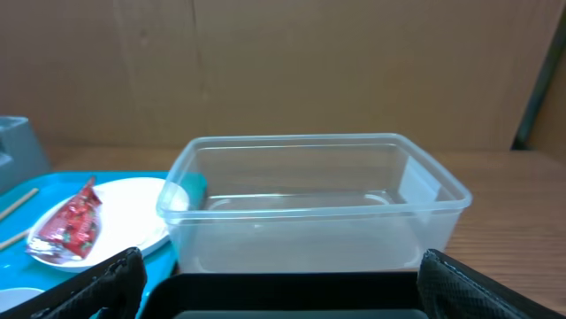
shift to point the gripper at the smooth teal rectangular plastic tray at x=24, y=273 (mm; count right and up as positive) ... -291, -181
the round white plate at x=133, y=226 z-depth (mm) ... 389
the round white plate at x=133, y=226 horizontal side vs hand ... left
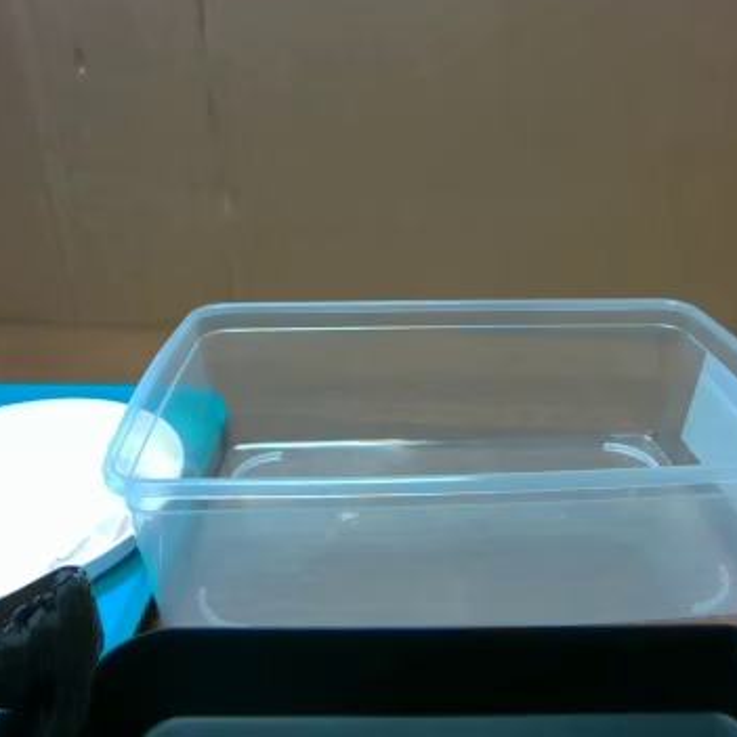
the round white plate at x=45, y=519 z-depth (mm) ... 381
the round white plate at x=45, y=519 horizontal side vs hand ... left
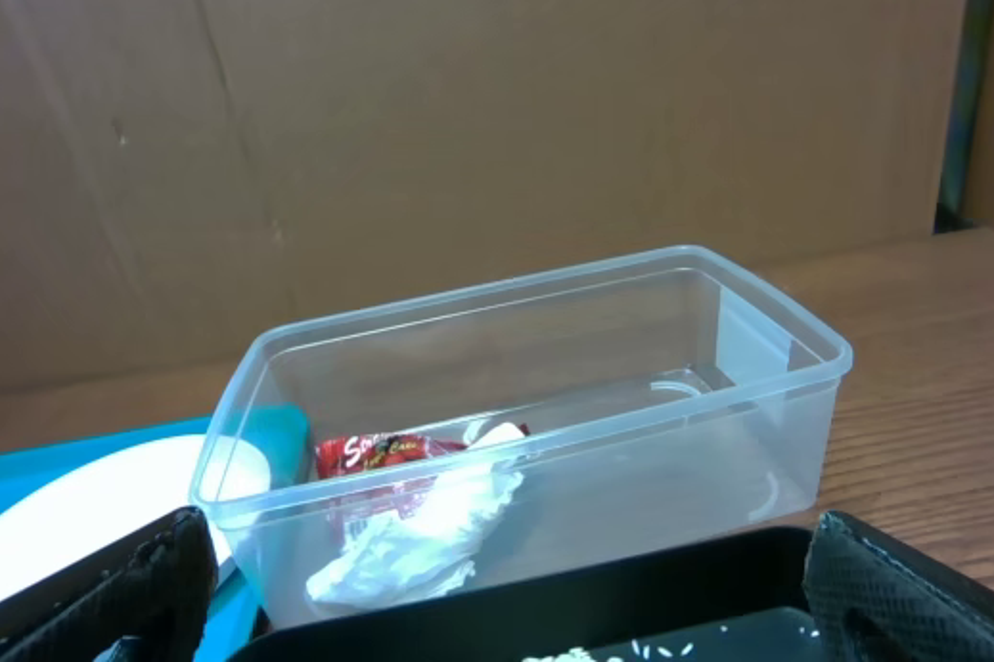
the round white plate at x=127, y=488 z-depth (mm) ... 421
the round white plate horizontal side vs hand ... left
